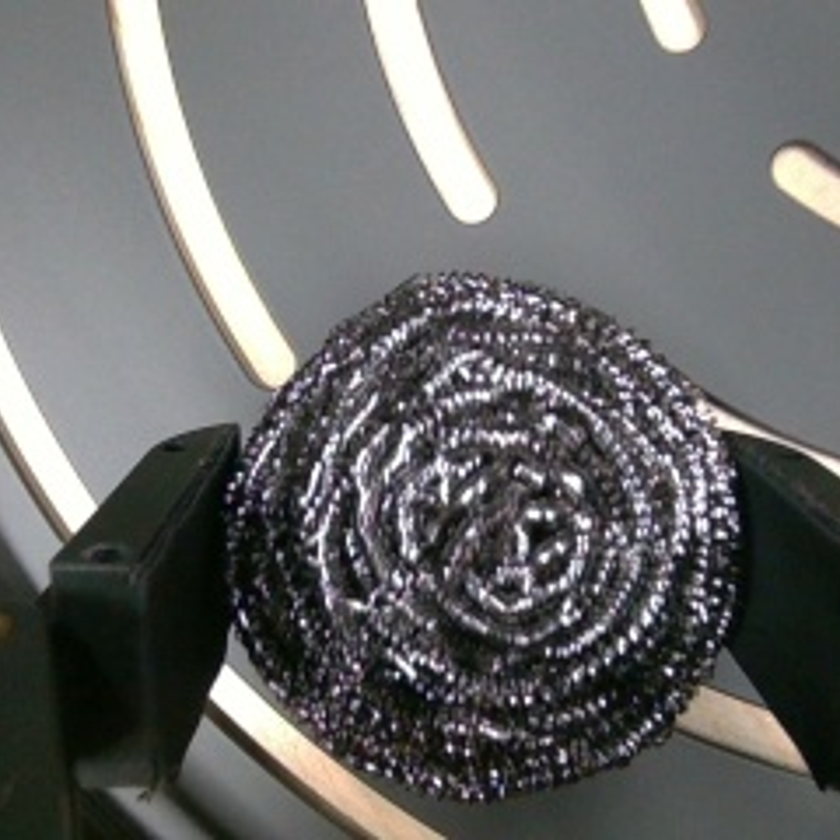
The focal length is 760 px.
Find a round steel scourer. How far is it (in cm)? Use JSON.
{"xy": [484, 523], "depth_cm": 6.7}
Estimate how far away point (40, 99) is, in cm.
12.2
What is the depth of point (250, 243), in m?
0.12
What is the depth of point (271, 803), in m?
0.12
